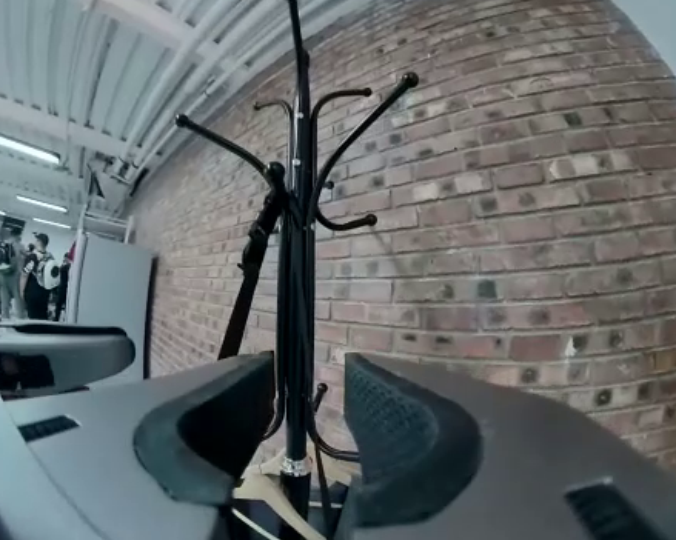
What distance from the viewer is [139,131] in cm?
131.5

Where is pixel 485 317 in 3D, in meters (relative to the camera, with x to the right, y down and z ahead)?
(0.305, 0.104, 0.452)

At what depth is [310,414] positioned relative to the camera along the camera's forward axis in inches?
12.21

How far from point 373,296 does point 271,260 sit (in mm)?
386

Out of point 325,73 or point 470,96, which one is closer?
point 470,96

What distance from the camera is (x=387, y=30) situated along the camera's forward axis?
2.021ft

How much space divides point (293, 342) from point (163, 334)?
1.442 metres

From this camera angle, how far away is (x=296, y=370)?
304 mm

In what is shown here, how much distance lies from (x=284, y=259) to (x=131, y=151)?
2629 mm

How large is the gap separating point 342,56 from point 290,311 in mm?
1016

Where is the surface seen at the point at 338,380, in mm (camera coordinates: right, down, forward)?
(5, 298, 608)

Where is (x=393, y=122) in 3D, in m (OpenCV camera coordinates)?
(0.173, -0.421, 0.590)

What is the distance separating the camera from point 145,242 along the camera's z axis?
5.719 feet

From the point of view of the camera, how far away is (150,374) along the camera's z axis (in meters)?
1.345

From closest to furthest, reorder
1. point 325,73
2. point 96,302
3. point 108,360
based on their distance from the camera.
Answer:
point 108,360
point 325,73
point 96,302

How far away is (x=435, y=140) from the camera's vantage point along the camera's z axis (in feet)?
1.732

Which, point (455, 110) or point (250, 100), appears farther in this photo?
point (250, 100)

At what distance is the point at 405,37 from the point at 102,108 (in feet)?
9.309

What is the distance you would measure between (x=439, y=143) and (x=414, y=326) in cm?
45.0

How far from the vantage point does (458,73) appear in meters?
0.491

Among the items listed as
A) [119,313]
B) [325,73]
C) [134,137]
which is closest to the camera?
[325,73]

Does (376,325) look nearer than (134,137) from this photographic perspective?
Yes

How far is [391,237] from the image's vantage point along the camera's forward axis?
57.3cm
